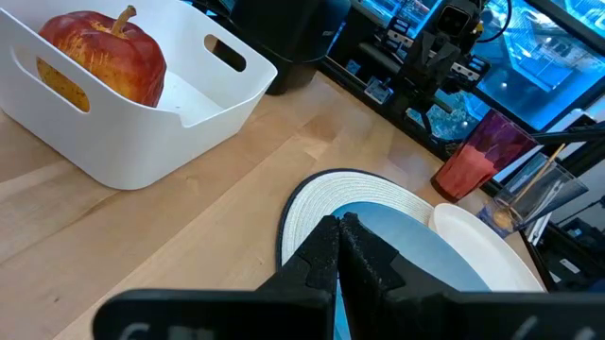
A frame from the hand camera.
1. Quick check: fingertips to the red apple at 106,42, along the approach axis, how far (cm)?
12.2 cm
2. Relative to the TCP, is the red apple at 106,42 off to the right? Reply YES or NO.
NO
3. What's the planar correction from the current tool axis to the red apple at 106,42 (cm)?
left: 14.3 cm / up: 6.8 cm
